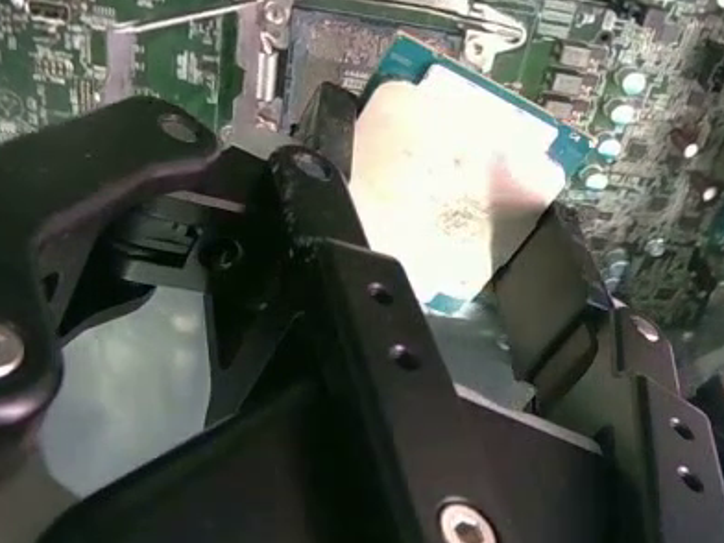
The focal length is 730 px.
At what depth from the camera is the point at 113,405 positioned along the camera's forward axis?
9.95 inches

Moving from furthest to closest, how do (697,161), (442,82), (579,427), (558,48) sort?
(697,161)
(558,48)
(442,82)
(579,427)

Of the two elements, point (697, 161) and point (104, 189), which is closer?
point (104, 189)

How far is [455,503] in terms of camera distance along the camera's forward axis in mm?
65

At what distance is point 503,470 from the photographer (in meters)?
0.082

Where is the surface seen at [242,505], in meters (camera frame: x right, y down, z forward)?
(-0.010, 0.020, 0.065)

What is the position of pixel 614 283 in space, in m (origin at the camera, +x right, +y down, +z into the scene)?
(0.106, 0.005, 0.304)

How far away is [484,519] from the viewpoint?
6.5cm

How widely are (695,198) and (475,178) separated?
0.183m

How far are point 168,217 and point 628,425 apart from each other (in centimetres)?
6.7

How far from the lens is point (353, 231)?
101 millimetres

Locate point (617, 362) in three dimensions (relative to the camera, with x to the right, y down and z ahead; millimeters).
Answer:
(38, 14, 109)

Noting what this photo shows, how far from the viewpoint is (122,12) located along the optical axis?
25.1cm

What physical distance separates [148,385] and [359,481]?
20.9 centimetres

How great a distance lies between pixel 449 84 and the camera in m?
0.132

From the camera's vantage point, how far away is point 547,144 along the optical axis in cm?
13.9

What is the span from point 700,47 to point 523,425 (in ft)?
0.695

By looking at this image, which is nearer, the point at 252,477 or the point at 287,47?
the point at 252,477

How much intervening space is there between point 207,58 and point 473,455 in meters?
0.222

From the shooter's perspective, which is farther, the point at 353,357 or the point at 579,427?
the point at 579,427

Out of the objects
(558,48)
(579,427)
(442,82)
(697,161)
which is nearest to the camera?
(579,427)

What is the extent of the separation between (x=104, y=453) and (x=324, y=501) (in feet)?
0.619

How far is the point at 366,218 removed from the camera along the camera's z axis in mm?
148
